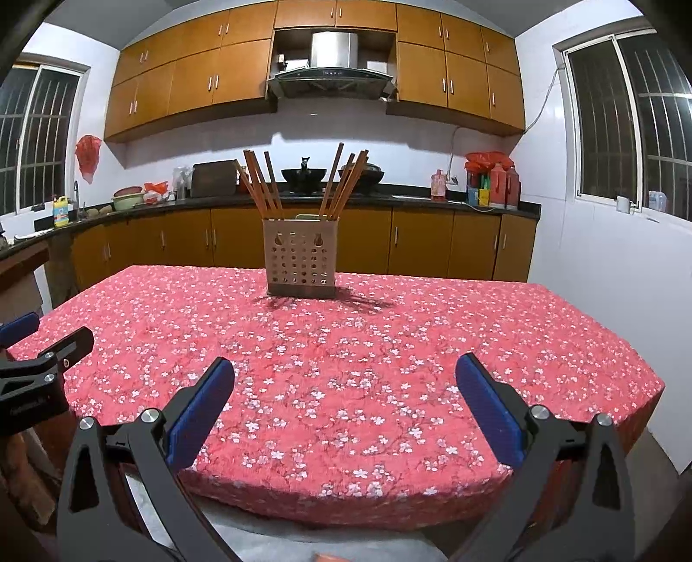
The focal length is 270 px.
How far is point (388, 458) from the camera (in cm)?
18.7
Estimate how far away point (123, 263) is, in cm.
146.2
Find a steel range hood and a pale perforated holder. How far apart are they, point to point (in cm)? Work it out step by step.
Steel range hood: pixel (332, 75), depth ≈ 138.0 cm
Pale perforated holder: pixel (301, 244), depth ≈ 46.2 cm
Difference in the image plane ≈ 130.1 cm
Depth difference = 138.0 − 46.2 = 91.8 cm
Distance = √(difference in the image plane² + depth difference²) = √(130.1² + 91.8²) = 159.2 cm
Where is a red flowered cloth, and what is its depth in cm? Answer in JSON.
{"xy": [347, 422], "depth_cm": 22.6}
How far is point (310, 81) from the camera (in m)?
1.441
